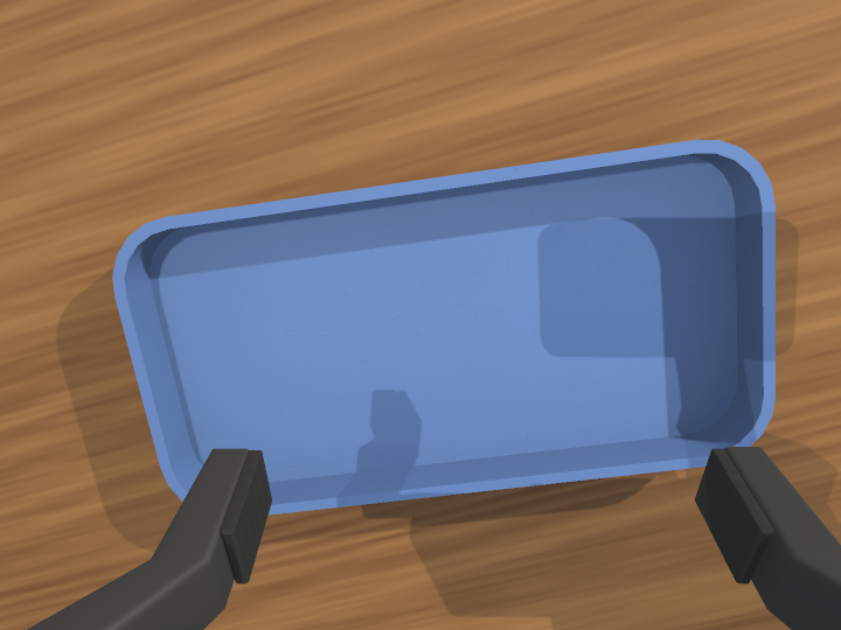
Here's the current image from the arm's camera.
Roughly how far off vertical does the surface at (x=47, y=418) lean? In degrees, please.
90°
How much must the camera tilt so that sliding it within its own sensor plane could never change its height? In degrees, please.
13°
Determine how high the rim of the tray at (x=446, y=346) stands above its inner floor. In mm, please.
14 millimetres
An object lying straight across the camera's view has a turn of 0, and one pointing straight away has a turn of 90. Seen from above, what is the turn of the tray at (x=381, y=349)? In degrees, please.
8°
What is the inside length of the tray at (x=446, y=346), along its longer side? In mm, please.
174 millimetres
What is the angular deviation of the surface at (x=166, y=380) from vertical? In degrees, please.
0°
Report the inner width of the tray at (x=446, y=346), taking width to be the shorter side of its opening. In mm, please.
86 millimetres
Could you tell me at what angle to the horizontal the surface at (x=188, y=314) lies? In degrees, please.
0°
